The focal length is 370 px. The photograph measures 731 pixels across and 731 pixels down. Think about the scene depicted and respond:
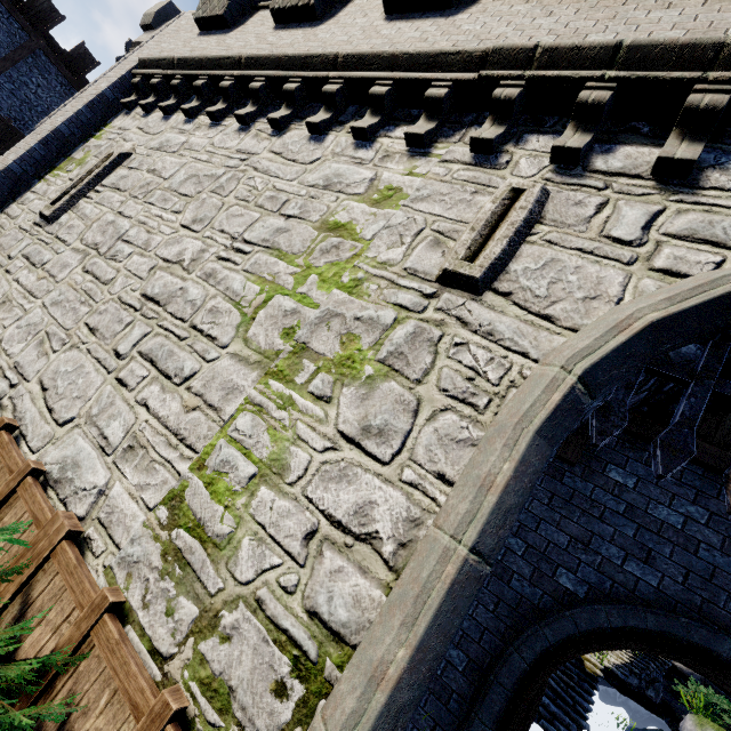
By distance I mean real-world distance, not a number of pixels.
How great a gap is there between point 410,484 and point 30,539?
377 cm

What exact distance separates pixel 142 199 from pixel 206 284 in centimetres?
338

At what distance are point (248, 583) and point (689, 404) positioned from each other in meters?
4.00

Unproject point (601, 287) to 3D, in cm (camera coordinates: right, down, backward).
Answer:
(211, -70, -327)

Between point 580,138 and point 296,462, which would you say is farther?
point 580,138

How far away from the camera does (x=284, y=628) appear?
2.69m

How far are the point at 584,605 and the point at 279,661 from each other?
11.4ft

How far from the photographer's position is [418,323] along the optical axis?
12.0ft

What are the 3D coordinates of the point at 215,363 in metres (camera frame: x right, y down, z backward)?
(-1.74, -0.02, -4.24)

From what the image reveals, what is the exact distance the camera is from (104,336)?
5125 millimetres

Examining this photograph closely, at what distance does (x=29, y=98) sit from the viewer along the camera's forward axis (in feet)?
60.8

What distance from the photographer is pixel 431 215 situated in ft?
14.3

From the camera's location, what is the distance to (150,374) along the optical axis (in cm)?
448

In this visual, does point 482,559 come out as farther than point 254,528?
No

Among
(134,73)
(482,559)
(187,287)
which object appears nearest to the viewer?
(482,559)

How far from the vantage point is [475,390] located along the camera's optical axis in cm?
315

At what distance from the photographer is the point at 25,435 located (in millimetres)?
4598

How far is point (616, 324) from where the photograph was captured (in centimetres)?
282

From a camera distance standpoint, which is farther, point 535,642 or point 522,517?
point 522,517

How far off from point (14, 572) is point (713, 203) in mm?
7073

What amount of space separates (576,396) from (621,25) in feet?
15.2

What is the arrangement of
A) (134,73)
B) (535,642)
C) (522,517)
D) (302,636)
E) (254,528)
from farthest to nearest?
(134,73) → (522,517) → (535,642) → (254,528) → (302,636)

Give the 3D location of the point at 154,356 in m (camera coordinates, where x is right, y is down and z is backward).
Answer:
(-2.66, -0.11, -4.61)
